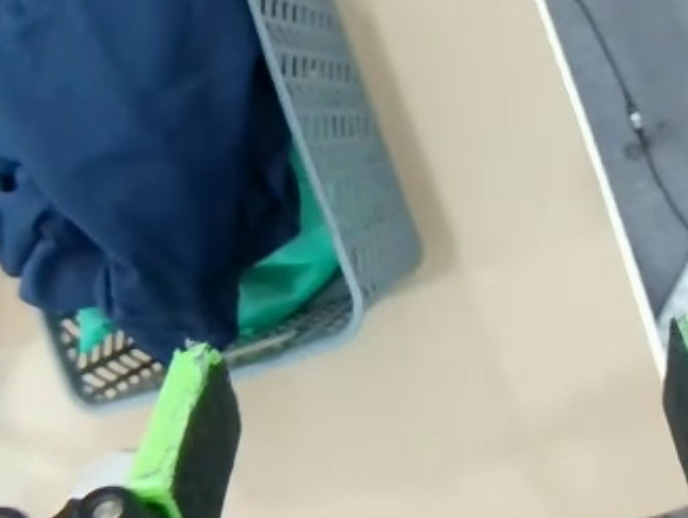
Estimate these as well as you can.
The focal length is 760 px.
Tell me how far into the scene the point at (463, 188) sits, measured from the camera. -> 0.468 metres
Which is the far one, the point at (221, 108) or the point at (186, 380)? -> the point at (221, 108)
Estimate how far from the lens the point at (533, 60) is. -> 0.436 metres
